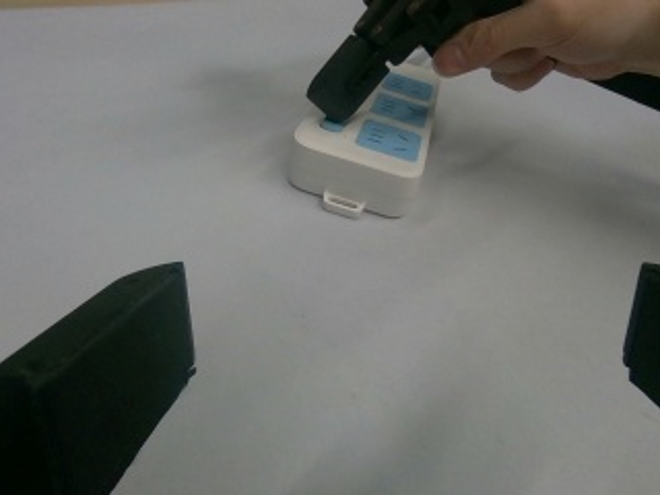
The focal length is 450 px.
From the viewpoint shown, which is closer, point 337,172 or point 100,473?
point 100,473

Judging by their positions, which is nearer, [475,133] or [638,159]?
[475,133]

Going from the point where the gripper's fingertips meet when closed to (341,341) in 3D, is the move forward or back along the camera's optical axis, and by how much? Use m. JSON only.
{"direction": "forward", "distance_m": 0.066}

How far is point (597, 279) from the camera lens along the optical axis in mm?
236

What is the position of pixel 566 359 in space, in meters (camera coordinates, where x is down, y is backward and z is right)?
(0.050, -0.189, 0.105)

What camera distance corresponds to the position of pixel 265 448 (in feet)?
0.467

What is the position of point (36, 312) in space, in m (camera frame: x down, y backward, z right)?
(0.023, -0.166, -0.104)

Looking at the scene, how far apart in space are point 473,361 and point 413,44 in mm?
155

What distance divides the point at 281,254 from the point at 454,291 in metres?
0.084

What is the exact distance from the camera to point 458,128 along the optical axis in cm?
34.7

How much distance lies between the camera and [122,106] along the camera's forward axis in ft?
0.921

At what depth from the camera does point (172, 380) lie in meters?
0.079

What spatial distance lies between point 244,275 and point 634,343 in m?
0.149

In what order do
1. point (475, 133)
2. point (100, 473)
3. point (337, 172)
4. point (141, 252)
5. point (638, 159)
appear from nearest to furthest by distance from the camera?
point (100, 473) → point (141, 252) → point (337, 172) → point (475, 133) → point (638, 159)

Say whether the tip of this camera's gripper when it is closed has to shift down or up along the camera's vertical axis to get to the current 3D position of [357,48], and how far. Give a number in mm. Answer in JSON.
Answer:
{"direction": "up", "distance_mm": 109}

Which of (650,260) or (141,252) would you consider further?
(650,260)

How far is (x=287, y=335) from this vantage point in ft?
0.576

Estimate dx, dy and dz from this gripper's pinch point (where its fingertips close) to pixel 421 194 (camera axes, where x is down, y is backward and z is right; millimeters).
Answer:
(-38, -155, 36)

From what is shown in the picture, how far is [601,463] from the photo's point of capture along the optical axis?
0.155 meters

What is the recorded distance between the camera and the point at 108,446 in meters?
0.064

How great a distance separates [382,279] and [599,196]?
0.204 m

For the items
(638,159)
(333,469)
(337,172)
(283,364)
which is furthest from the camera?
(638,159)

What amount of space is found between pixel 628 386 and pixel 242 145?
23.6 centimetres

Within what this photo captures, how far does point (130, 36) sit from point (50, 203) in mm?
210

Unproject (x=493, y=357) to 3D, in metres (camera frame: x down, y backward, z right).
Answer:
(0.047, -0.184, 0.070)

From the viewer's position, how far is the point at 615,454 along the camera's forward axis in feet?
0.520

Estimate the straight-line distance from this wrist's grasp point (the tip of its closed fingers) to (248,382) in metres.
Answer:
0.078
